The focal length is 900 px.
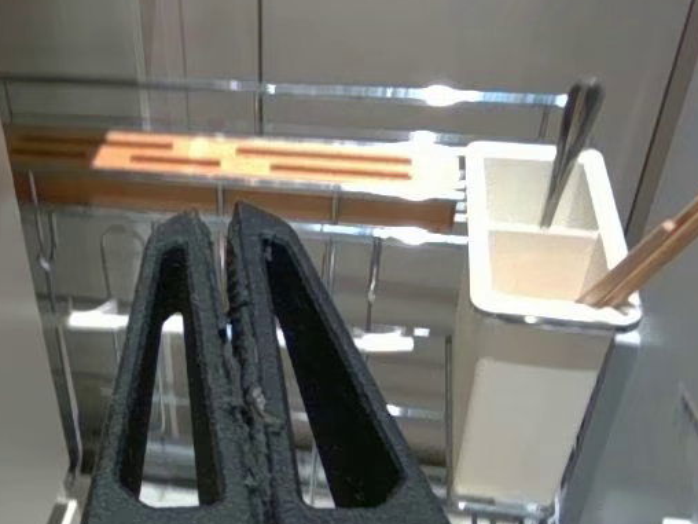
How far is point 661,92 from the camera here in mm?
763

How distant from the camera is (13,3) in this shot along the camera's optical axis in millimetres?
658

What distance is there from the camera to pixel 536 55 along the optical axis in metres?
0.744

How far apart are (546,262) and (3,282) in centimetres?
31.3

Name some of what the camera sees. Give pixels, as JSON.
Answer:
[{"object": "cup", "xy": [537, 312]}]

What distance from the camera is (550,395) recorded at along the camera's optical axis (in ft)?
1.732

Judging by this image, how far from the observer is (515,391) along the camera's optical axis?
530 millimetres

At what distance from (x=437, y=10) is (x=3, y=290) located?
434mm

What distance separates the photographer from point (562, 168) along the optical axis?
1.963 ft

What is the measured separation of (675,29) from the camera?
28.77 inches

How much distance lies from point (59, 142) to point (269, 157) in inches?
5.93

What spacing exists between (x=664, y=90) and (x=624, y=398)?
247mm

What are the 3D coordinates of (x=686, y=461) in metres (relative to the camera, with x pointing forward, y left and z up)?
(0.653, -0.216, -0.133)

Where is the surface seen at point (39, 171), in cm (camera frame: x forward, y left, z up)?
(58.8, 21.4, 6.3)

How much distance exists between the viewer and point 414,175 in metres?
0.591
